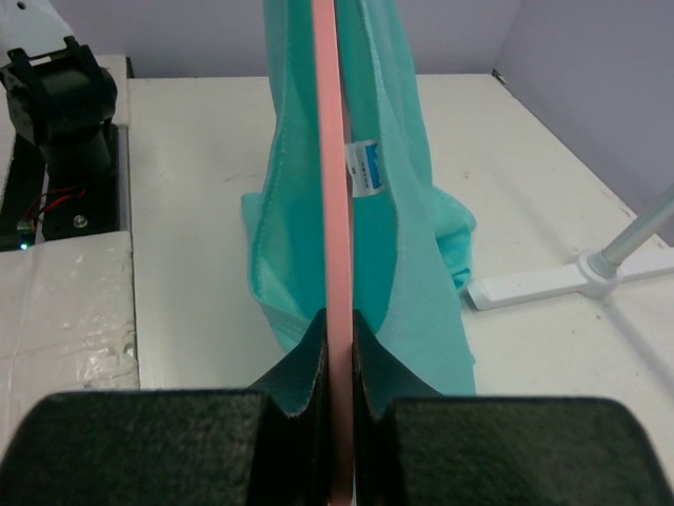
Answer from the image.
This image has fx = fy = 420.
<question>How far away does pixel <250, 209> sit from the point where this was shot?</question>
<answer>50.0 centimetres.</answer>
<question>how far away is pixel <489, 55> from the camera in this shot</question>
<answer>89.2 centimetres.</answer>
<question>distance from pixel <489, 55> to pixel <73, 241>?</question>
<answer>86.8 centimetres.</answer>
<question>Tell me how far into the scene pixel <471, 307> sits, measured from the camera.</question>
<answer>46.2 centimetres.</answer>
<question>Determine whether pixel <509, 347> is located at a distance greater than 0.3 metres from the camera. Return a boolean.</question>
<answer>True</answer>
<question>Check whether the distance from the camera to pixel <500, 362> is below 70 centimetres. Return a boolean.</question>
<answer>True</answer>
